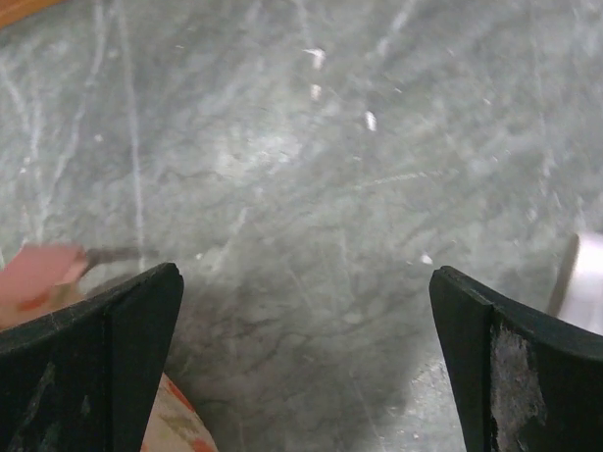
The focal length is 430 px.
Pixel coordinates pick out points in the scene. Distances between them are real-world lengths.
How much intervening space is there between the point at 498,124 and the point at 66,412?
6.66 inches

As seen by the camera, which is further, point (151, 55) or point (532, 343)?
point (151, 55)

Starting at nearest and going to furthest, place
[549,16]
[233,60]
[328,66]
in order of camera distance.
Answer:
[549,16] → [328,66] → [233,60]

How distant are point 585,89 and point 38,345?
184 millimetres

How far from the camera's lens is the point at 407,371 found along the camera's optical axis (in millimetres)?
201

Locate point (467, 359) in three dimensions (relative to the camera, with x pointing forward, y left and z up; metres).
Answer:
(0.110, -0.044, -0.035)

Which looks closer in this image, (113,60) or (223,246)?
(223,246)

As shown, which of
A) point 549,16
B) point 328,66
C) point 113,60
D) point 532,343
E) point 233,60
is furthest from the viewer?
point 113,60

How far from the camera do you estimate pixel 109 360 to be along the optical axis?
0.10 m

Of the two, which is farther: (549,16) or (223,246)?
(223,246)

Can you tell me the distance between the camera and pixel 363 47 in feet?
0.62

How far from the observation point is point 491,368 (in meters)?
0.09

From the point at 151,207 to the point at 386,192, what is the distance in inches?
6.01

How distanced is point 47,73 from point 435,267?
0.29m

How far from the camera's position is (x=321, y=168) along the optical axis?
8.22 inches

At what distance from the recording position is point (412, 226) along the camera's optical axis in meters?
0.19

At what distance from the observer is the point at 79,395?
3.52 inches

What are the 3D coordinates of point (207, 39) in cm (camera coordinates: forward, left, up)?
(23.1, 5.1, 10.1)

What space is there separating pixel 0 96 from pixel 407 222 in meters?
0.33

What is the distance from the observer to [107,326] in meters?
0.10

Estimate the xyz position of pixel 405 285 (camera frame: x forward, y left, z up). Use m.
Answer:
(0.196, -0.048, -0.028)

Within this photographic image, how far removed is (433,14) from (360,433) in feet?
0.67

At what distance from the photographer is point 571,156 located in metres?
0.16
